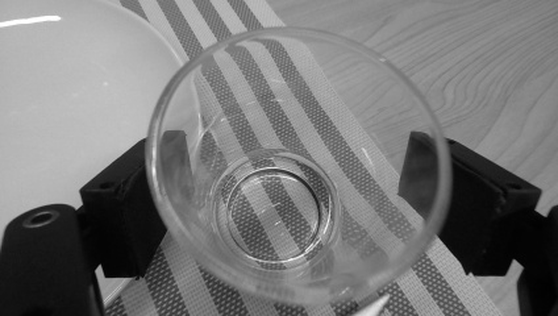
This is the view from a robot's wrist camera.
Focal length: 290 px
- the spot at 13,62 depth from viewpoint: 162 mm
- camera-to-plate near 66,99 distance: 159 mm
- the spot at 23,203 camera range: 135 mm
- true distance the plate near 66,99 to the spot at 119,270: 132 mm
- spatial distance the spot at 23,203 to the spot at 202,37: 137 mm
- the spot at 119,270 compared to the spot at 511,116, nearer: the spot at 119,270
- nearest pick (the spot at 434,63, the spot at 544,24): the spot at 434,63
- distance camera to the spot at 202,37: 192 mm
